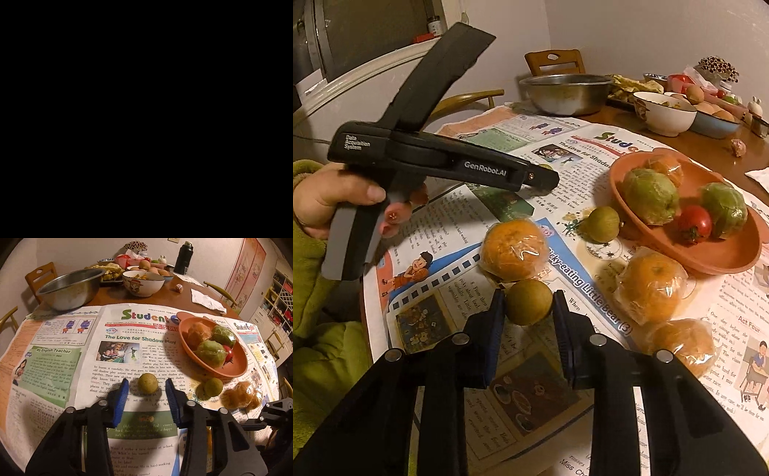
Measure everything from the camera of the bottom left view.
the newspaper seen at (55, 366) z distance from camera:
123 mm
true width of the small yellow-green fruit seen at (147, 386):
23 mm
